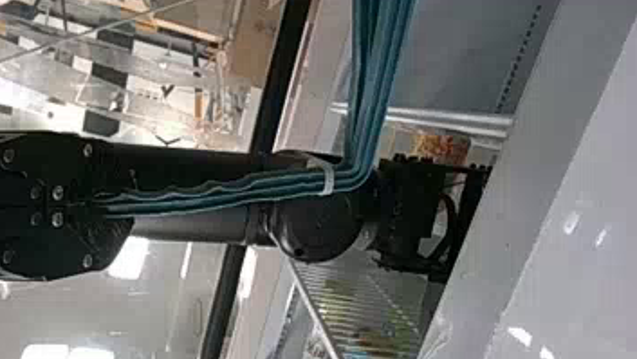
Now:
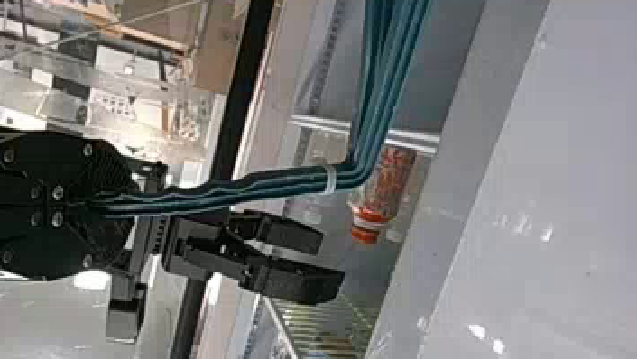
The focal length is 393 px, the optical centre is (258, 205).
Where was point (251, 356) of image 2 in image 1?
[284, 349]
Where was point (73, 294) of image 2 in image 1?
[108, 282]
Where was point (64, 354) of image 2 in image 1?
[99, 340]
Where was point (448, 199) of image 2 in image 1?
[524, 183]
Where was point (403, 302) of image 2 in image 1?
[466, 298]
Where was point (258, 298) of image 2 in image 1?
[293, 291]
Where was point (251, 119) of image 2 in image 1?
[287, 112]
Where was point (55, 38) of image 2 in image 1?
[94, 25]
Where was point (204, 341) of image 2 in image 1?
[237, 333]
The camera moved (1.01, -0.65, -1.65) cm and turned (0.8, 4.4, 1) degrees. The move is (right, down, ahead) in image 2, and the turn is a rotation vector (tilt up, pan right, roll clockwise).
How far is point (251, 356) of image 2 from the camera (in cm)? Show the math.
Same point in image 1: (284, 349)
Lens distortion: small
With the camera's turn undone = (284, 349) rotated by (-0.8, -4.4, -1) degrees = (256, 355)
Parallax in x = 256 - 251 = 5 px, too small to triangulate
Depth by eye: about 77.7 cm
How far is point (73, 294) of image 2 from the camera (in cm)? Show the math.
Same point in image 1: (108, 282)
Lens distortion: small
With the camera's turn undone = (108, 282) rotated by (-0.8, -4.4, -1) degrees = (73, 293)
Parallax in y = 293 - 294 = -1 px, too small to triangulate
Depth by eye: about 70.2 cm
